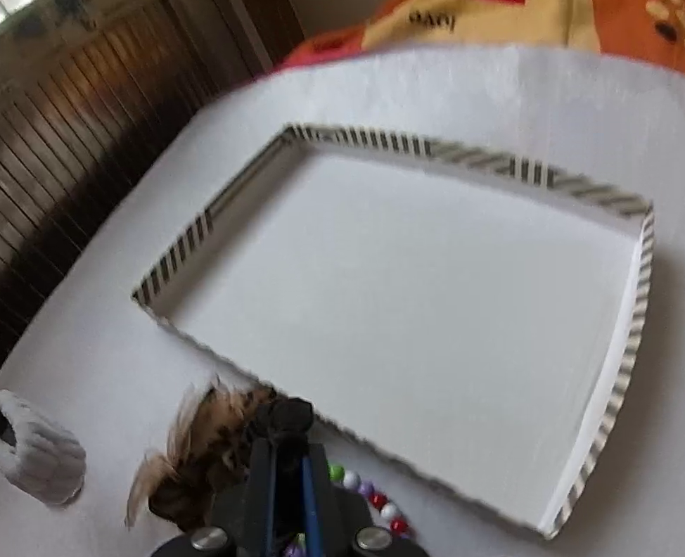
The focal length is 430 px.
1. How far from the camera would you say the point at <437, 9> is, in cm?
41.7 cm
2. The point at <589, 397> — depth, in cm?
21.2 cm
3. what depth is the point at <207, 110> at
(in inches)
21.9 in
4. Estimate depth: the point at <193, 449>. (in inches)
8.1 in
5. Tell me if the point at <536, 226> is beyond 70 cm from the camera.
No
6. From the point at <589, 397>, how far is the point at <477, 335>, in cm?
8.0 cm
